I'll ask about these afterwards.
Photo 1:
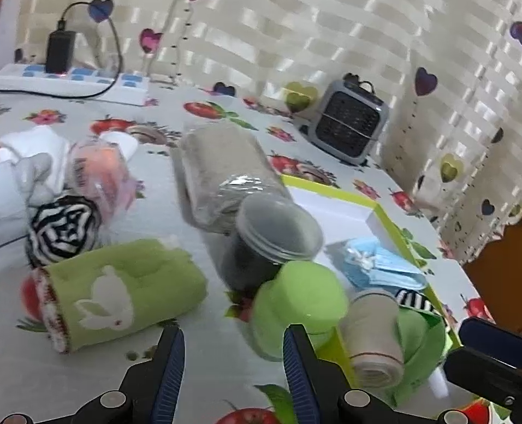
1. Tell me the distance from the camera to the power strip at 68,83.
41.1cm or so.
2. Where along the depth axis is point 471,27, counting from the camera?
Around 52.1cm.
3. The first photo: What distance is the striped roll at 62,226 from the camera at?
Roughly 21.6cm.
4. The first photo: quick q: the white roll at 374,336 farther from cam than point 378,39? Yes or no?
no
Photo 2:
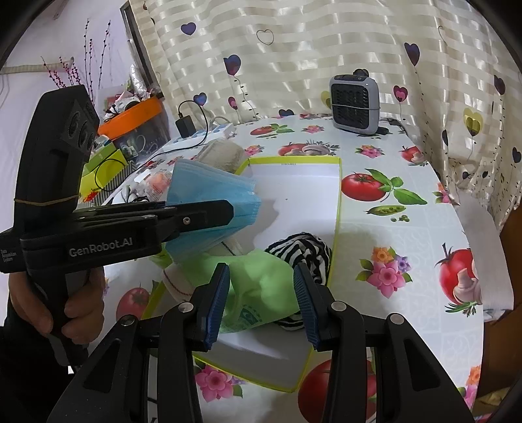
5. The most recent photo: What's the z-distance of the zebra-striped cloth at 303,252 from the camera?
16.3cm.
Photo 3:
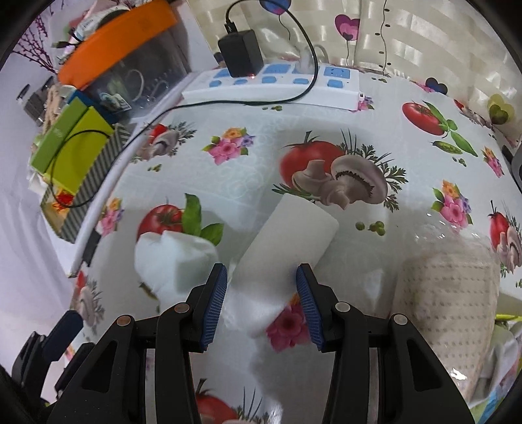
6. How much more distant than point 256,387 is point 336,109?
Estimated 8.8cm.
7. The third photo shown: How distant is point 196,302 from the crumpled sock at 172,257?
That's roughly 4.3cm.
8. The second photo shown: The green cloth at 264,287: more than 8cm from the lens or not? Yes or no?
yes
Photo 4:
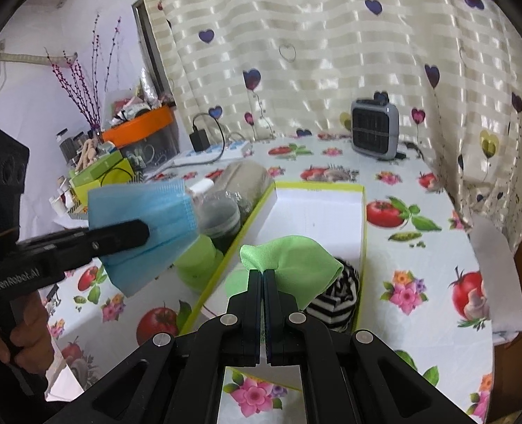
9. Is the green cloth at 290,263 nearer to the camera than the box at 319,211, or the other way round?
That's the green cloth.
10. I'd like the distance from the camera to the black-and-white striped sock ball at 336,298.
Roughly 16.9cm from the viewpoint.
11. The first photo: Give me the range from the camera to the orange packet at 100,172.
Looks like 24.8cm.
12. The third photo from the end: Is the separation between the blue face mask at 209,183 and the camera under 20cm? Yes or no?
yes
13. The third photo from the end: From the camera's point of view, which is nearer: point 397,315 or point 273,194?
point 397,315
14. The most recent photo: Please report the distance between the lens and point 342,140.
55.1cm, roughly.
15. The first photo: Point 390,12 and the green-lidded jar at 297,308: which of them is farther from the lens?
Farther: point 390,12
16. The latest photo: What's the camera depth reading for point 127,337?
About 20.2cm from the camera.
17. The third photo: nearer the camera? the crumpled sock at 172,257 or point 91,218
The crumpled sock at 172,257, by the look of it.
